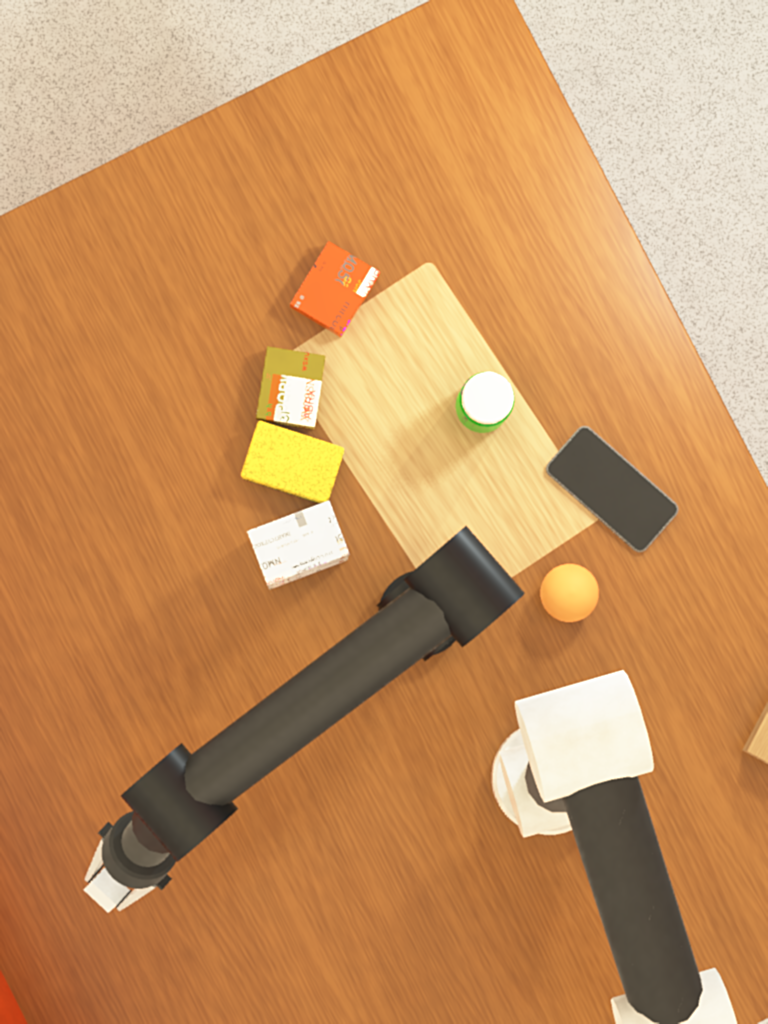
Which of the sponge at x=292, y=462 and the surface at x=160, y=805 is at the greater distance from the camera? -> sponge at x=292, y=462
So how far away from us is the ball at x=569, y=593 in this picture? Answer in meters. -> 3.17
What distance is the jar at x=484, y=402 from the camera at? Answer in meters. -> 3.14
What distance is there between the surface at x=645, y=506 and the ball at x=569, y=593? Answer in meters. -> 0.15
What's the depth to the surface at x=645, y=506? Answer in meters. -> 3.23
What distance separates the box at x=290, y=387 from the camera? Answer in meters. -> 3.21
The sponge at x=292, y=462 from the surface at x=268, y=398, distance? Answer in meters. -> 0.08
From the camera's point of view, is the surface at x=316, y=407 more than 2.5 m away? Write 1 for yes and 0 for no. -> 1
